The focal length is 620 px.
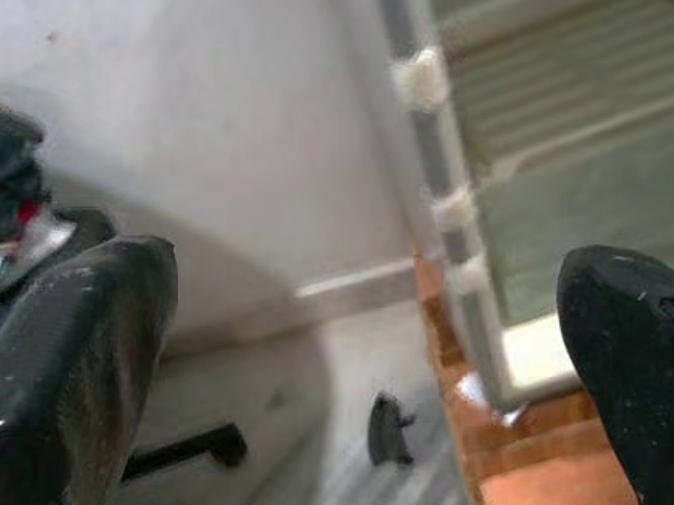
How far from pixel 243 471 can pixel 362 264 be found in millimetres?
398

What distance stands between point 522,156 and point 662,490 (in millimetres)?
559

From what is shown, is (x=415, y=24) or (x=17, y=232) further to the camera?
(x=17, y=232)

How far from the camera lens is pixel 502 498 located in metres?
0.782

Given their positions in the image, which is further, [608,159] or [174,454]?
[174,454]

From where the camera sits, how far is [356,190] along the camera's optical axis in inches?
39.56

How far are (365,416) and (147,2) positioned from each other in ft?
2.302

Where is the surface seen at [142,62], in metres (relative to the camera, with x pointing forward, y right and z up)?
(0.866, -0.280, 0.272)

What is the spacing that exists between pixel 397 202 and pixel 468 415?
15.71 inches

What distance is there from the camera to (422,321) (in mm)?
1104

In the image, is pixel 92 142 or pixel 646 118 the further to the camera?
pixel 92 142

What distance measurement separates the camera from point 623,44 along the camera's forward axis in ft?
2.282

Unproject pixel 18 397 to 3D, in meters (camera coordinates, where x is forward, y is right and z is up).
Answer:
(0.057, -0.030, -0.014)

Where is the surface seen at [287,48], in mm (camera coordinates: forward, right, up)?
(870, -72, 292)

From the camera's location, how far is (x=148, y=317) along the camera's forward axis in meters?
0.088

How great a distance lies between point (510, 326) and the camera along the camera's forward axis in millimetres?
751

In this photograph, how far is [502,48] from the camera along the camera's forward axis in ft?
2.549

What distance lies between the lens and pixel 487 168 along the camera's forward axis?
608 millimetres

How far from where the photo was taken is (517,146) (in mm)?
614

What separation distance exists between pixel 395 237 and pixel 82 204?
1.727 feet

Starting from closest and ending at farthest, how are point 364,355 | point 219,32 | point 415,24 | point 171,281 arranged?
point 171,281 < point 415,24 < point 219,32 < point 364,355

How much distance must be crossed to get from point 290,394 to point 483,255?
1.987 ft

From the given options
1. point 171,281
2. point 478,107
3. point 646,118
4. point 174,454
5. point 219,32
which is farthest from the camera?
point 174,454
